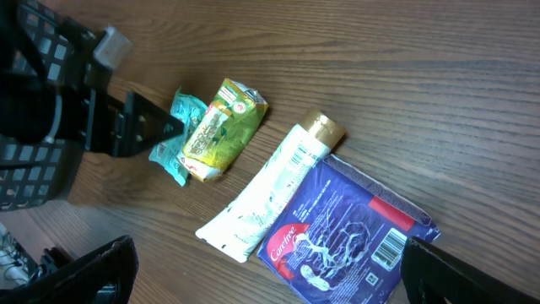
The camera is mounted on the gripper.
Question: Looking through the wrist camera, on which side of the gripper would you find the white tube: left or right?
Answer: Left

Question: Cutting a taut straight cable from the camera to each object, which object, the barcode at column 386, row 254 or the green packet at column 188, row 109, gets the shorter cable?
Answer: The barcode

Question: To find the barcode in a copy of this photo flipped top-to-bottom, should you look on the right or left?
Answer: Right

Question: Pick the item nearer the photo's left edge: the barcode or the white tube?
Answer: The white tube

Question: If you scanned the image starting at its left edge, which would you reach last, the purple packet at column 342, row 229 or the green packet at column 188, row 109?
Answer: The purple packet

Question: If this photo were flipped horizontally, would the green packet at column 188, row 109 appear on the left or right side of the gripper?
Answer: Right

